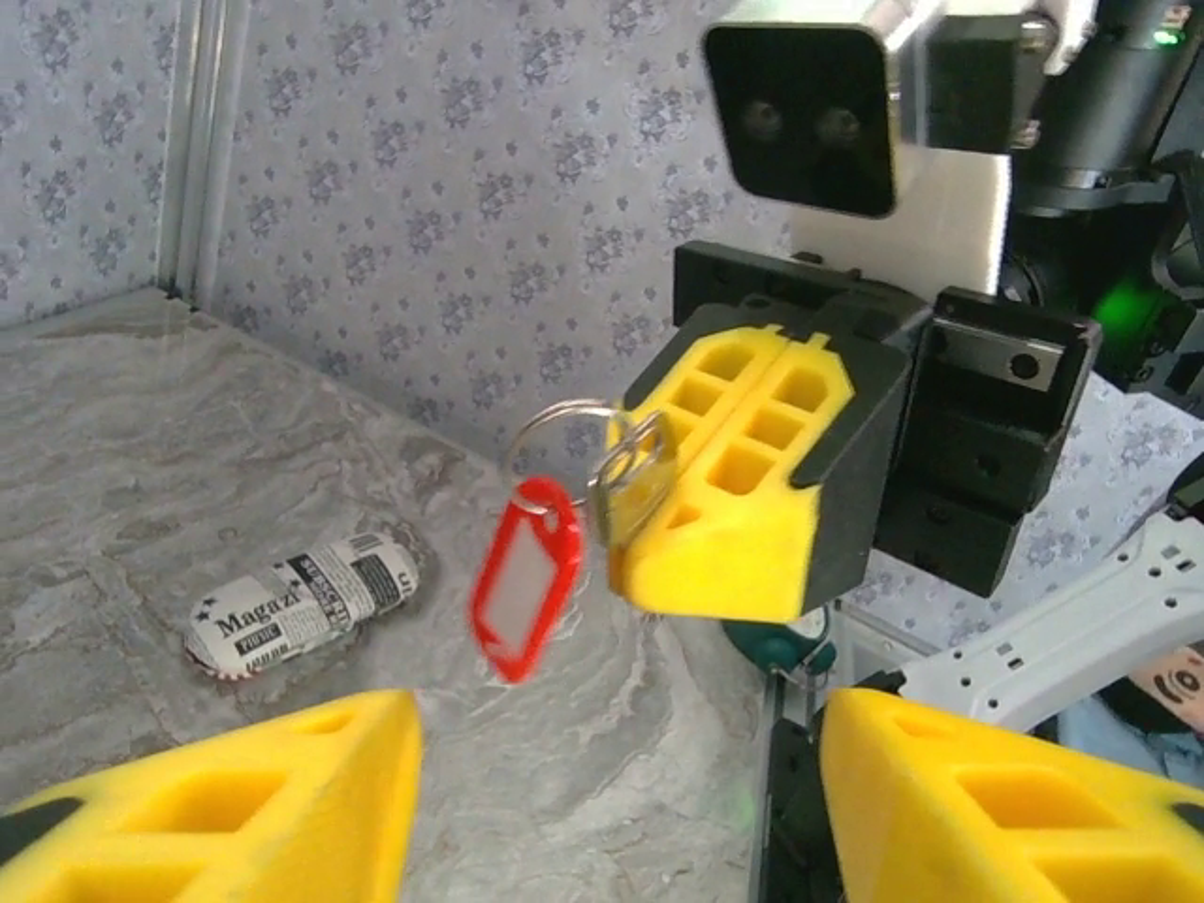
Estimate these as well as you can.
Query: To bring the white printed packet at 266,619 to the blue cloth at 1088,728, is the motion to the right or to the left in the image?
Result: Right
Query: Versus the blue cloth at 1088,728, is the white printed packet at 266,619 closer or farther in camera depth?
Result: Closer
Query: So the gripper opens to 3.6 cm. Is the white printed packet at 266,619 narrow enough for it?
Result: No
